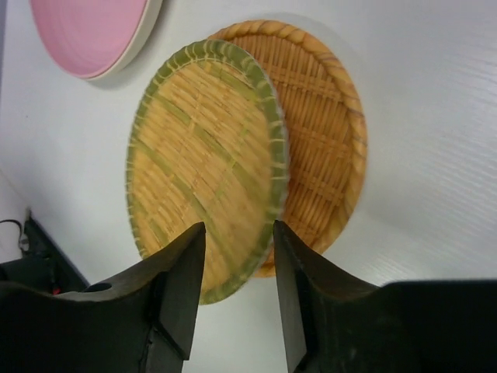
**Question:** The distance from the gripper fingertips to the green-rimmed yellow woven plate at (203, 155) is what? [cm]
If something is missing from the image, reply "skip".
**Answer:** 8.5

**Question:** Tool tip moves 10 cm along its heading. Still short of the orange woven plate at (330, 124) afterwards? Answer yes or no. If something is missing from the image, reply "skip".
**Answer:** no

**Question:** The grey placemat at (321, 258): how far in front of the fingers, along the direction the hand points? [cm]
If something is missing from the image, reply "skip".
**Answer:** skip

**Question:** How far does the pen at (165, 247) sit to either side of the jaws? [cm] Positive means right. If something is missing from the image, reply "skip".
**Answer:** skip

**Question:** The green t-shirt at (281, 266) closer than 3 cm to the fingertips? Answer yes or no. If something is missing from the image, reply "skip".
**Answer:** skip

